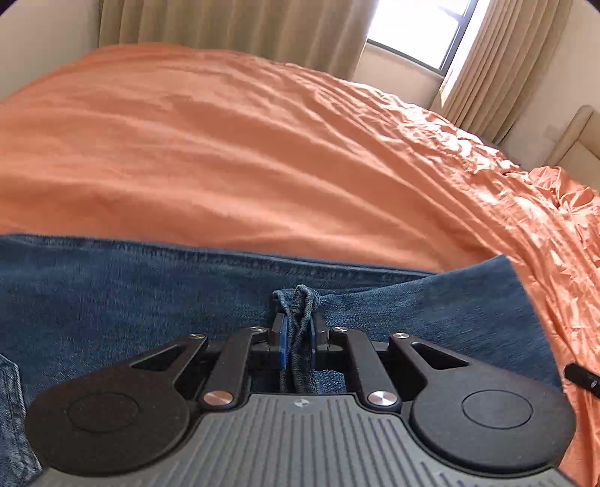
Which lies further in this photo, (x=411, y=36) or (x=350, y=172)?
(x=411, y=36)

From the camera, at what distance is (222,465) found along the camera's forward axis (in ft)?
0.129

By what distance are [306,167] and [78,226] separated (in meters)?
0.231

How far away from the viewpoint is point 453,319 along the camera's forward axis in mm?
197

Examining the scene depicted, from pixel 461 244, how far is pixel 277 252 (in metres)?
0.231

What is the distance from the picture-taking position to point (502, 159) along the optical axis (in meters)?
0.804

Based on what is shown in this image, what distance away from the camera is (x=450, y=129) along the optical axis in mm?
768

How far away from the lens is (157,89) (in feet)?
1.126

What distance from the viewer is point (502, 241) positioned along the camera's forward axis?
326mm

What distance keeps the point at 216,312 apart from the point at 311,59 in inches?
54.72

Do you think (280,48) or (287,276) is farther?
(280,48)

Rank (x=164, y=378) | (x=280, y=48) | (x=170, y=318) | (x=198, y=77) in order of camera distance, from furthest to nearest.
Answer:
(x=280, y=48)
(x=198, y=77)
(x=170, y=318)
(x=164, y=378)

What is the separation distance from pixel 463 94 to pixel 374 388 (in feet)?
5.691

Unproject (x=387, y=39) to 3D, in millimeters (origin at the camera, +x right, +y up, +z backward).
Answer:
(503, 1228, -1220)

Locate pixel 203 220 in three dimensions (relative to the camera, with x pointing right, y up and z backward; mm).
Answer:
(-73, 22, -196)

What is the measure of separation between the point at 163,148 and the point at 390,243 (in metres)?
0.246

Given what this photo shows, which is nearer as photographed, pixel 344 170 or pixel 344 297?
pixel 344 297

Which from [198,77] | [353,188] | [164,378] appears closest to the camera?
[164,378]

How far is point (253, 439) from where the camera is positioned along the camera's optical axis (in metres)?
0.047

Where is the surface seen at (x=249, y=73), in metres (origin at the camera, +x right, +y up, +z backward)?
(-0.115, 0.391, -0.521)

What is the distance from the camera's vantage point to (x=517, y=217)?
42.7 cm

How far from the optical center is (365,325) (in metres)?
0.174

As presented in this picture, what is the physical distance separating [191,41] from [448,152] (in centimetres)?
127.0
